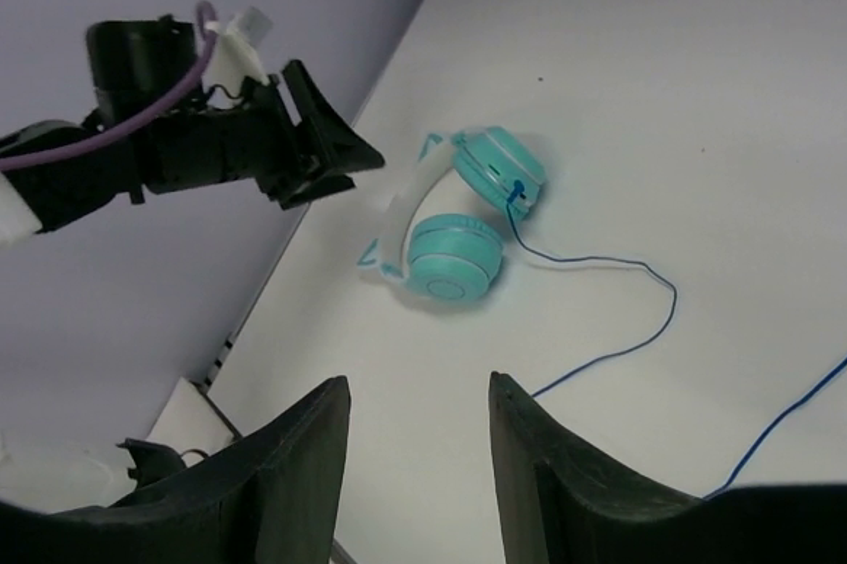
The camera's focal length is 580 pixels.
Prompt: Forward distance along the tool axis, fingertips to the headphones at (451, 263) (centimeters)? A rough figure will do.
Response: 25

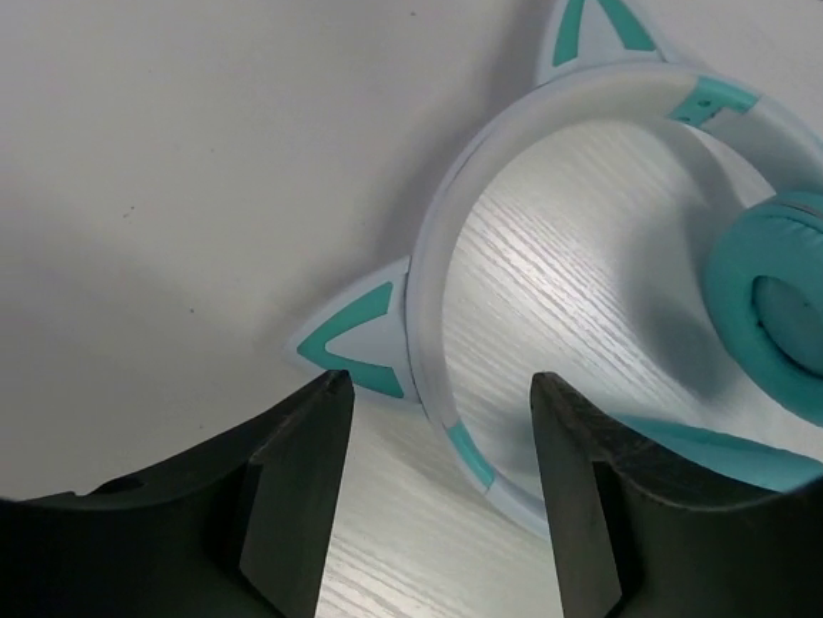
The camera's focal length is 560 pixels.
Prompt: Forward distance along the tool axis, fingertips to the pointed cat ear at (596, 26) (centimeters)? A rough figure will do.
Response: 12

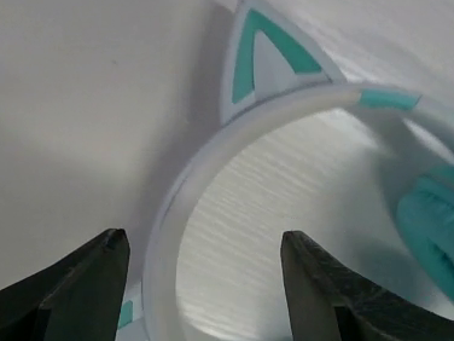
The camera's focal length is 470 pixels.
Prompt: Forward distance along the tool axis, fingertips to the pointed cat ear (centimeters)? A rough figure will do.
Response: 7

